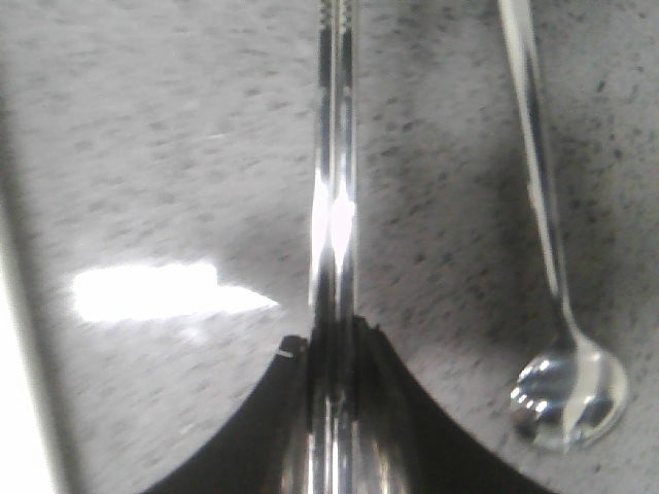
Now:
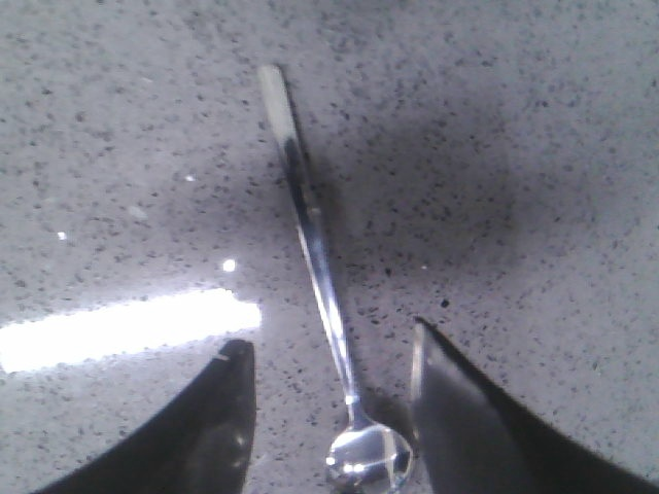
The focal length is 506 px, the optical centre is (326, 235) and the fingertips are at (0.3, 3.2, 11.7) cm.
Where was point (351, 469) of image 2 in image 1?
[533, 406]
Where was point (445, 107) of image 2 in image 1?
out of view
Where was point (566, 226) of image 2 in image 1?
out of view
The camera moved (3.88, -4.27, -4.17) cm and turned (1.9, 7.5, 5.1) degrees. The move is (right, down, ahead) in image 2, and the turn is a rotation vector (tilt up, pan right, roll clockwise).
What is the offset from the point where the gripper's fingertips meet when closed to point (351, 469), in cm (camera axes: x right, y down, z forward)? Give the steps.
In image 1: (533, 406)
Lens distortion: small
Corrected for the turn = (533, 406) rotated by (-1.9, -7.5, -5.1) degrees = (475, 401)
Parallax in x = 475 - 351 = 124 px
Pixels from centre = 475 - 326 = 149 px
Depth = (focal length * move right - pixels from centre * move ahead) / parallax = (506 * 3.88 - 149 * (-4.17)) / 124 = (1963.28 - (-621.33)) / 124 = 2584.61 / 124 = 20.8 cm
Right of the camera = (x - centre x) * depth / focal length = (351 - 326) * 20.8 / 506 = 1.0 cm
Down from the camera = (y - centre y) * depth / focal length = (469 - 235) * 20.8 / 506 = 9.6 cm
From the fingertips = (right, down, depth) - fingertips = (1.0, 9.6, 20.8) - (0.3, 3.2, 11.7) = (0.7, 6.4, 9.1) cm
Is that point where the fingertips would close? no
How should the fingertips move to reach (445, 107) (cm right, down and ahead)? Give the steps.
In image 1: out of view, so can't triangulate
Depth by eye: about 19.4 cm
Right of the camera = (x - centre x) * depth / focal length = (445 - 326) * 19.4 / 506 = 4.6 cm
Down from the camera = (y - centre y) * depth / focal length = (107 - 235) * 19.4 / 506 = -4.9 cm
From the fingertips = (right, down, depth) - fingertips = (4.6, -4.9, 19.4) - (0.3, 3.2, 11.7) = (4.3, -8.1, 7.7) cm
Is that point where the fingertips would close? no
